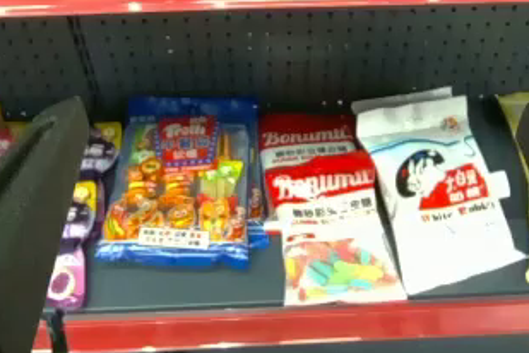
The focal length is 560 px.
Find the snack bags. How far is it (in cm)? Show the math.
Location: (180, 179)
Endpoints: (113, 178), (251, 183)
Span in the image = √((251 − 113)² + (183 − 178)²) = 138 px
Actual span ≈ 16.3 cm
Depth = focal length × actual span / span in the image = 560 × 16.3 / 138 = 66.1 cm
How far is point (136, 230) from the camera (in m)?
0.61
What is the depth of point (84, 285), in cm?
58.6
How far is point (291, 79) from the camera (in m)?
0.74
